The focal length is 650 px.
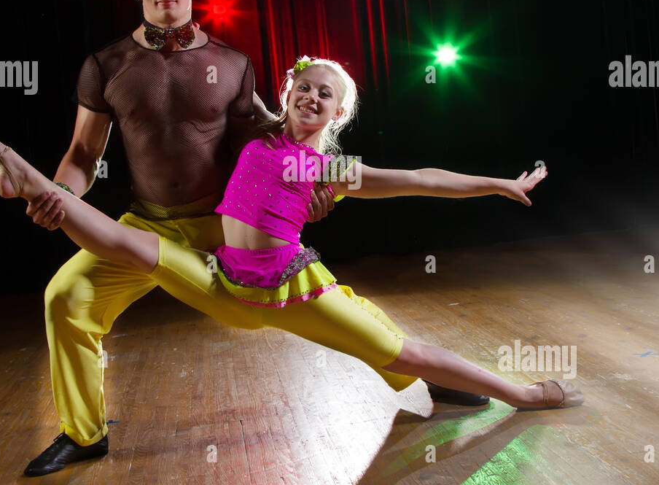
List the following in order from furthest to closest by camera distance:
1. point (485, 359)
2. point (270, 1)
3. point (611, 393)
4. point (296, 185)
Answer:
point (270, 1) > point (485, 359) > point (611, 393) > point (296, 185)

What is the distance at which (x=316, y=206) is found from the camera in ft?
6.41

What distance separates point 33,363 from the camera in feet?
10.5

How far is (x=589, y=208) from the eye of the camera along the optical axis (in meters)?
5.93

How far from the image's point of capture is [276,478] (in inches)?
70.8

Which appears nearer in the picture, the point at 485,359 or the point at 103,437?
the point at 103,437

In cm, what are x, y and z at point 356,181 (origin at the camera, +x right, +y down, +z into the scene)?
(8, -18, 193)

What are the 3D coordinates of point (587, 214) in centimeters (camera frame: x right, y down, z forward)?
(233, -26, 593)

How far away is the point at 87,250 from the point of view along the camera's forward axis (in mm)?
1798

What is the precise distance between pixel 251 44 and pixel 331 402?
3.30 m

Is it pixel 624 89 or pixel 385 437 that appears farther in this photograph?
pixel 624 89

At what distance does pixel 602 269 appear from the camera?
433cm

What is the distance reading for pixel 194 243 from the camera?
78.9 inches

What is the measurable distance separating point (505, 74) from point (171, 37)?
13.6 ft

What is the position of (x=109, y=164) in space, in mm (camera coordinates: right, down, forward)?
(-1761, -627, 5183)

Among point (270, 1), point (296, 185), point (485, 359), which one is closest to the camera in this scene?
point (296, 185)

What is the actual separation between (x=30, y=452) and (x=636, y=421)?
1.88 meters

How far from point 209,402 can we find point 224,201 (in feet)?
2.94

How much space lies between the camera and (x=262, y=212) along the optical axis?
1854 mm

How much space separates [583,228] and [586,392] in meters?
3.99

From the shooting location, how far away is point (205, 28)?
474 centimetres

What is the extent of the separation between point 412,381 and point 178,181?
0.95m
